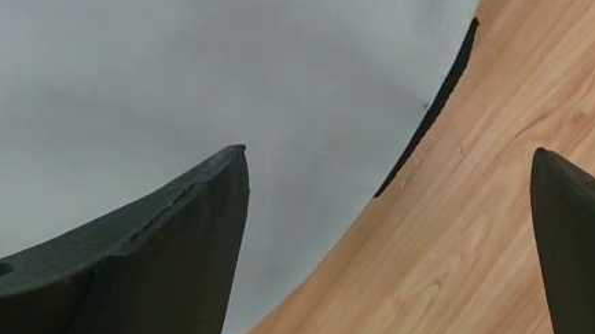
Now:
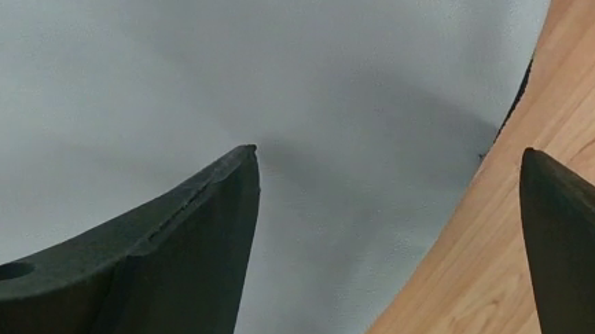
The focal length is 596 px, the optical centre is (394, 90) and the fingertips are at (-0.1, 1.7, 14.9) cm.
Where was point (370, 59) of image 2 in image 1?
[335, 27]
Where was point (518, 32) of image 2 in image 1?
out of view
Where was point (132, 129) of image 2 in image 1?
[121, 79]
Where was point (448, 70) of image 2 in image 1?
[401, 31]
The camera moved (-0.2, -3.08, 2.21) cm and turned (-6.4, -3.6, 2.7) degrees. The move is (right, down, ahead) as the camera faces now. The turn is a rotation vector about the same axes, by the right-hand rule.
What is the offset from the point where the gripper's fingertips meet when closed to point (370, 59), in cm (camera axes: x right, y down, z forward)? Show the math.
Match in image 1: (335, 27)
Lens distortion: small
Without the rotation = (335, 27) rotated by (6.4, 3.6, -2.7) degrees = (367, -39)
Parallax in y = -39 − 59 = -98 px
Pixels from centre = -39 − 90 = -129 px
Depth = (focal length × move down − pixels from centre × move ahead) ÷ parallax = (596 × (-3.08) − (-129) × 2.21) ÷ (-98) = (-1835.68 − (-285.09)) ÷ (-98) = -1550.59 ÷ (-98) = 15.8 cm
Right of the camera = (x − centre x) × depth ÷ focal length = (370 − 394) × 15.8 ÷ 596 = -0.6 cm
Down from the camera = (y − centre y) × depth ÷ focal length = (59 − 90) × 15.8 ÷ 596 = -0.8 cm
From the fingertips = (right, down, depth) − fingertips = (-0.6, -0.8, 15.8) − (-0.1, 1.7, 14.9) = (-0.5, -2.5, 0.9) cm
Would closing now pinch that exact spot? no
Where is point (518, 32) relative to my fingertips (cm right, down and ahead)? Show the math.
Match in image 1: out of view, so can't triangulate
Depth by eye ≈ 14.9 cm
Right of the camera = (x − centre x) × depth ÷ focal length = (518 − 394) × 14.9 ÷ 596 = 3.1 cm
Down from the camera = (y − centre y) × depth ÷ focal length = (32 − 90) × 14.9 ÷ 596 = -1.5 cm
From the fingertips = (right, down, depth) − fingertips = (3.1, -1.5, 14.9) − (-0.1, 1.7, 14.9) = (3.2, -3.2, 0.0) cm
Would closing now pinch that exact spot? no
